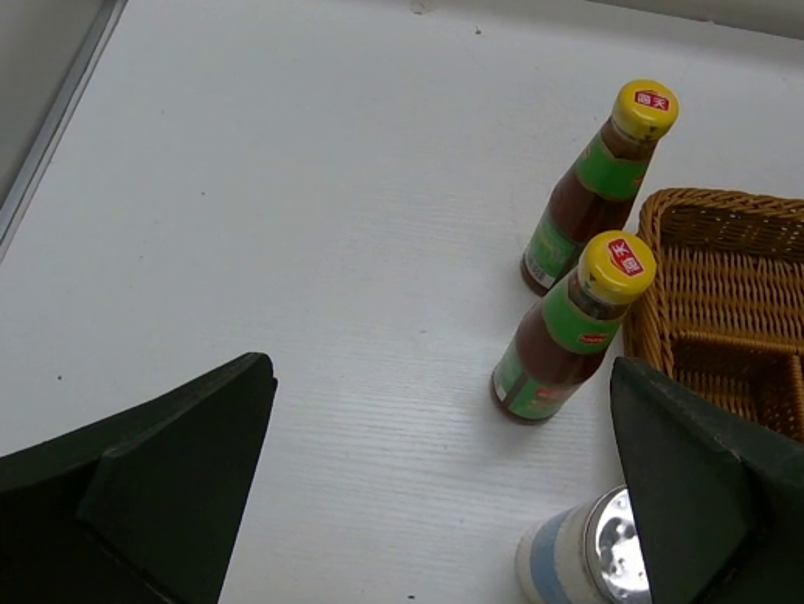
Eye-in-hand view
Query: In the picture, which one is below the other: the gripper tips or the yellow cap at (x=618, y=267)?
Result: In the picture, the gripper tips are below the yellow cap at (x=618, y=267).
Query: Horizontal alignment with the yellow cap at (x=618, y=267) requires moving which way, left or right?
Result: From what I can see, right.
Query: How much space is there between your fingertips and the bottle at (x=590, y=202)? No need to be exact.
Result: The gap is 25 centimeters.
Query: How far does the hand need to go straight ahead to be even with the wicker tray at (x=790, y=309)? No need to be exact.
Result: It's 23 centimeters.
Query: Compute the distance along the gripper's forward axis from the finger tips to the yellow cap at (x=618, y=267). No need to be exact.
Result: Still 10 centimeters.
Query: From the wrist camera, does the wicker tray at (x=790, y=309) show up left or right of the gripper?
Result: Right, judging by the image.
